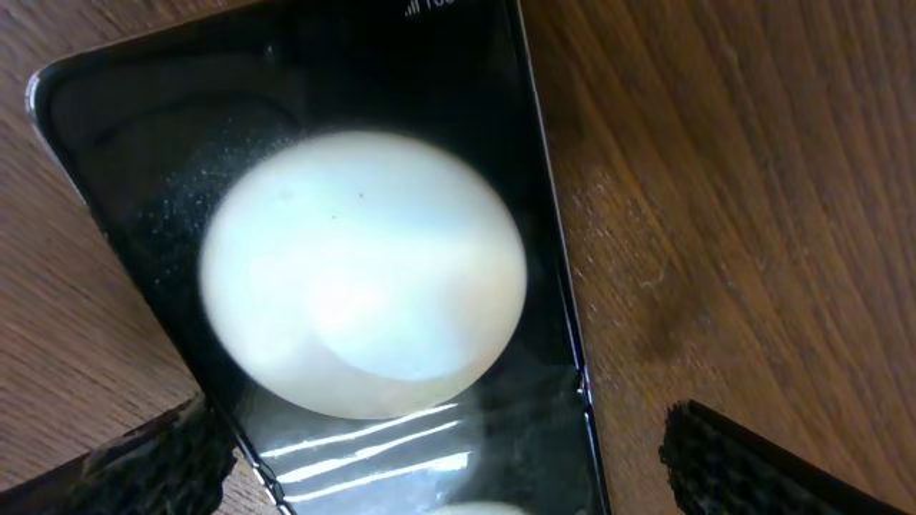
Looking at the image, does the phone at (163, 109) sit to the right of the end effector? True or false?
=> false
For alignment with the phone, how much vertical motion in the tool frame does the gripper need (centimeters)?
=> The up/down offset of the phone from the tool axis, in the gripper's own frame, is 6.1 centimetres up.
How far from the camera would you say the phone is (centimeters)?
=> Along the camera's viewing axis, the phone is 7.2 centimetres out.
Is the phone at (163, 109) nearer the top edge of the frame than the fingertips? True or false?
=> True.
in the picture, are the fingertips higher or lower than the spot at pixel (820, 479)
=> In the picture, the fingertips appear higher than the spot at pixel (820, 479).
